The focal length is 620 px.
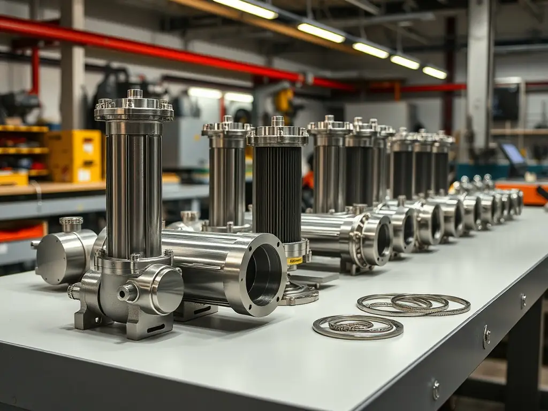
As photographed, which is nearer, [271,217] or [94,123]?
[271,217]

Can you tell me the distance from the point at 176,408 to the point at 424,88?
10.1 meters

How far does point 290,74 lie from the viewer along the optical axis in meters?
8.36

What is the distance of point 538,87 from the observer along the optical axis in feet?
31.1

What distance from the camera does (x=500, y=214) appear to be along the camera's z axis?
2596mm

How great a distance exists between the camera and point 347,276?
1.56 meters

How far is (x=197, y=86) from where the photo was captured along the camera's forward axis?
859 centimetres

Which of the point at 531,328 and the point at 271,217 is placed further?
the point at 531,328

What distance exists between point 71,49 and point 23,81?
1.01 metres

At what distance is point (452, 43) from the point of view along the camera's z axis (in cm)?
1005

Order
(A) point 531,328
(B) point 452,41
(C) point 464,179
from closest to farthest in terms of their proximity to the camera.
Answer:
(A) point 531,328
(C) point 464,179
(B) point 452,41

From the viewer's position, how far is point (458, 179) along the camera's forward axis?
580 centimetres

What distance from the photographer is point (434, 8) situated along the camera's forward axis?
763cm

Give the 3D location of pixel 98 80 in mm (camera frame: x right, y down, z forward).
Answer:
(-2016, -1433, 7098)

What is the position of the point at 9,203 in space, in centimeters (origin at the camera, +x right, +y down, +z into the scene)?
(-174, -1, 408)

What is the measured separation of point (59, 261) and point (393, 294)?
2.38ft

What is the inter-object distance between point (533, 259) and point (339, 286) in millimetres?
670

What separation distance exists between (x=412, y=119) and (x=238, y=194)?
30.4 feet

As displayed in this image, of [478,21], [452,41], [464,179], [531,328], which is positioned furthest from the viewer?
[452,41]

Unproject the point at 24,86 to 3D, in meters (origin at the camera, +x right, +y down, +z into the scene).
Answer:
(-2.44, -1.16, 6.05)

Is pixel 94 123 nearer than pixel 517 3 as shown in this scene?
Yes

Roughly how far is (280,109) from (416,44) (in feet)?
12.0

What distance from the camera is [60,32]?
497 cm
